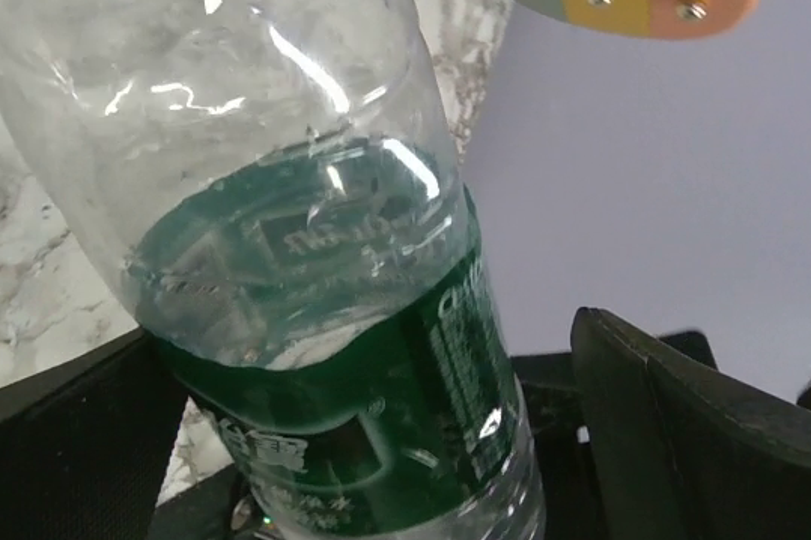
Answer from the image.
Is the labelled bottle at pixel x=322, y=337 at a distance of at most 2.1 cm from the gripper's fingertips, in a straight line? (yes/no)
no
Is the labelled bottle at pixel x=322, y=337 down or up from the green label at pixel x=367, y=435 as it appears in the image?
up
